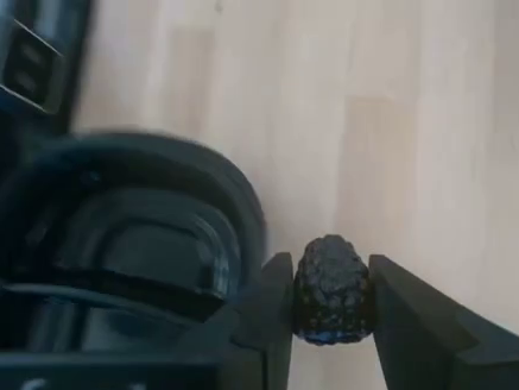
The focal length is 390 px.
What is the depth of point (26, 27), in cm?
22.9
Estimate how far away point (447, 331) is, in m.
0.06
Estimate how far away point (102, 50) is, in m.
0.27
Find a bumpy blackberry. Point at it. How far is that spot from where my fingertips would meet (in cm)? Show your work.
Where the fingertips would meet: at (336, 281), depth ≈ 10.9 cm
Bumpy blackberry: at (333, 289), depth ≈ 9.0 cm
Ahead = object depth - fingertip depth = 9.0 - 10.9 = -1.9 cm
Right of the fingertips ≈ -0.3 cm
Down from the fingertips ≈ -0.1 cm
Total distance = √(ahead² + right² + down²) = √((-1.9)² + (-0.3)² + (-0.1)²) = 1.9 cm
